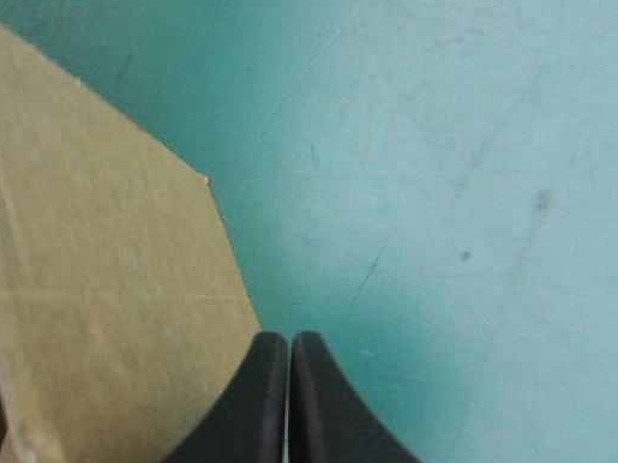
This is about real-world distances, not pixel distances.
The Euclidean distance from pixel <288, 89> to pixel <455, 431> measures 0.157 metres.
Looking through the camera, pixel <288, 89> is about 0.261 metres away.
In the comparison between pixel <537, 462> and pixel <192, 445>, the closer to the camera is pixel <192, 445>.
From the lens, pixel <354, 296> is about 0.246 metres away.
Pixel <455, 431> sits 0.236 metres from the camera.
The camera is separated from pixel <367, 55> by 0.259 metres.
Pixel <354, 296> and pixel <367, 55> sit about 0.105 metres from each other.
